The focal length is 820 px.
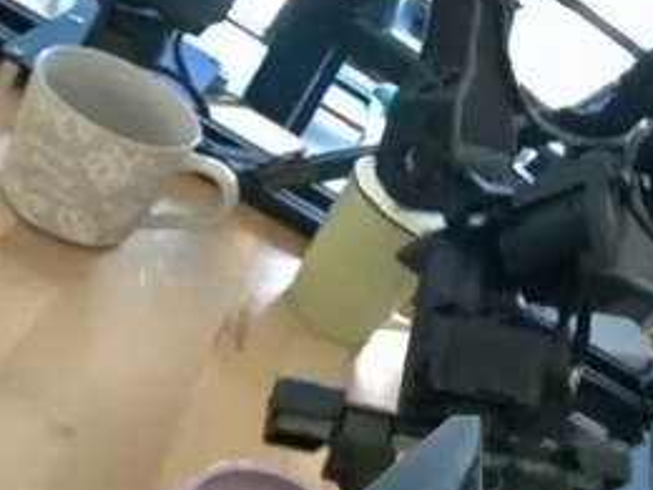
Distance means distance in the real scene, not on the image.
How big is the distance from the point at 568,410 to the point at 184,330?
11.07 inches

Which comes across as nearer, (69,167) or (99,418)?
(99,418)

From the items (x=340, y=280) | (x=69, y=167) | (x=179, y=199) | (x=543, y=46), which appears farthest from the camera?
(x=543, y=46)

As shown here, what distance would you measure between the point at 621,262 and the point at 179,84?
1.528ft

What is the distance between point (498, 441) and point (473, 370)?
0.130ft

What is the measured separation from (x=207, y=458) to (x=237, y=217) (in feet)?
0.894

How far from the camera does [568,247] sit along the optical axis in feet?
1.294

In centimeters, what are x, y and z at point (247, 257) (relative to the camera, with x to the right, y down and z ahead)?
(-5.9, 1.1, 67.8)

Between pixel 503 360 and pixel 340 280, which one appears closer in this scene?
pixel 503 360

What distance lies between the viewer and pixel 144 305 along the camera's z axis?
1.878 ft

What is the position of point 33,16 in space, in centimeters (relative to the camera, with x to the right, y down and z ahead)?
(-23.9, -19.0, 75.8)

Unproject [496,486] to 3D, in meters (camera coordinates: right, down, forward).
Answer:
(0.084, 0.120, 0.389)

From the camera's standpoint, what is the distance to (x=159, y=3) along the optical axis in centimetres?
66.4

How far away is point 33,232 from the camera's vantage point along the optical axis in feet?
1.881

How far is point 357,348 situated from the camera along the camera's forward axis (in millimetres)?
658

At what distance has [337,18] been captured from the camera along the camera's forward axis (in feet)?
3.951

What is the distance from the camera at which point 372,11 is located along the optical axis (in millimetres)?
1189

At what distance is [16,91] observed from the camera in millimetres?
696

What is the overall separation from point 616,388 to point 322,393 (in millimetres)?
510

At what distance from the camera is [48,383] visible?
48.0 cm

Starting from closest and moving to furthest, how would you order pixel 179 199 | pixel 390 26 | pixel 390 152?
pixel 390 152 < pixel 179 199 < pixel 390 26

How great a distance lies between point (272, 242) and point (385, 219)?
160 mm

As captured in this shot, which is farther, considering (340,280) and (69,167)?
(340,280)
